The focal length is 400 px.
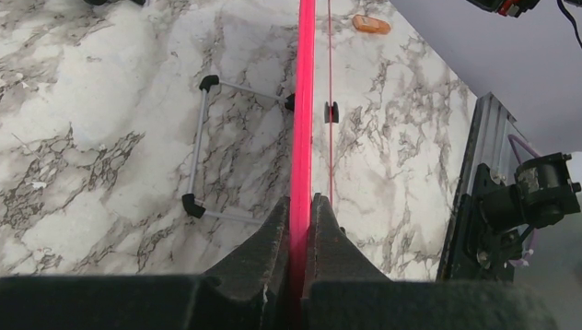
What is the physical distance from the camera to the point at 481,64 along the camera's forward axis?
0.772 meters

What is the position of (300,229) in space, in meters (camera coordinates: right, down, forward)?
(0.003, 0.017, 0.106)

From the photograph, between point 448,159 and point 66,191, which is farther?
point 448,159

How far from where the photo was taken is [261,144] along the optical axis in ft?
1.445

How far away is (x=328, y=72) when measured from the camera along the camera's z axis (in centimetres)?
55.2

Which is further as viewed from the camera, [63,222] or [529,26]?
[529,26]

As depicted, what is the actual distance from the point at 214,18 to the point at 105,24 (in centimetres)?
12.4

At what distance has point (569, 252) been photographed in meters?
0.731

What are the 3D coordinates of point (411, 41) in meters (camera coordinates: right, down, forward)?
(0.223, -0.230, 0.719)

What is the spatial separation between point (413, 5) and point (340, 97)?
1.148 feet

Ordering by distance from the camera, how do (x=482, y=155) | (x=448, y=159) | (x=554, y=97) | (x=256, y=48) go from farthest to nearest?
(x=554, y=97) > (x=482, y=155) > (x=448, y=159) > (x=256, y=48)

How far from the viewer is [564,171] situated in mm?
501

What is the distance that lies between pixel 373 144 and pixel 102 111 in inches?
13.12

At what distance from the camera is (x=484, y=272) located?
1.808ft

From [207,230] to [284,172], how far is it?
0.366 ft

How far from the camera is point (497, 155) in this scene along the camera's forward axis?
2.325 ft

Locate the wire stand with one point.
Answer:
(199, 139)

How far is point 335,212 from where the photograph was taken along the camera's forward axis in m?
0.460
